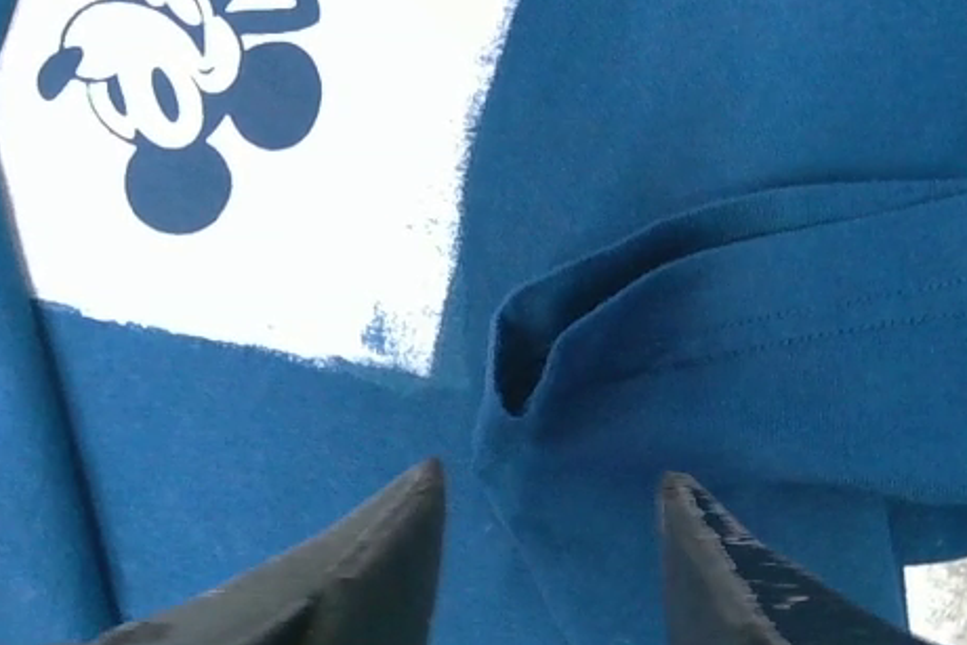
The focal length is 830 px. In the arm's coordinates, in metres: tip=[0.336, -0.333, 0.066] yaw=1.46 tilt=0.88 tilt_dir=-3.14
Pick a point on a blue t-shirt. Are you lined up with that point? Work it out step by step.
Blue t-shirt: at (574, 192)
Going straight down, the gripper lands at: (580, 469)
Error right in the image ≈ -0.003 m
Error up in the image ≈ 0.064 m
Image right, in the arm's axes = (cos(yaw), sin(yaw)) = (cos(1.46), sin(1.46)) = (0.111, 0.994)
Image up, in the arm's axes = (-sin(yaw), cos(yaw)) = (-0.994, 0.111)
Move = error right × image right + error up × image up = -0.003 × (0.111, 0.994) + 0.064 × (-0.994, 0.111) = (-0.064, 0.004) m
Target = tip + move = (0.336, -0.333) + (-0.064, 0.004) = (0.272, -0.329) m
Length of the move = √((-0.064)² + 0.004²) = 0.064 m
Lined up (within 0.02 m)? 0.064 ≥ 0.02, so no
